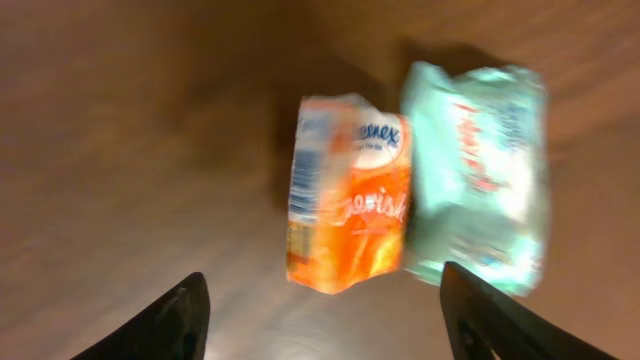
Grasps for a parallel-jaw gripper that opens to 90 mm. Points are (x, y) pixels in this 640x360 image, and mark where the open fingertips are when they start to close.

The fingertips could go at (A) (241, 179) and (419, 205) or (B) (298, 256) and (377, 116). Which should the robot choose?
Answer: A

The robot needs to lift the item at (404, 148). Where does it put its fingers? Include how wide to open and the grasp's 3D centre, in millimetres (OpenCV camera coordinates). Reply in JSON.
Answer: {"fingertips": [[258, 130], [405, 240]], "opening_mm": 90, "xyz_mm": [10, 5, 152]}

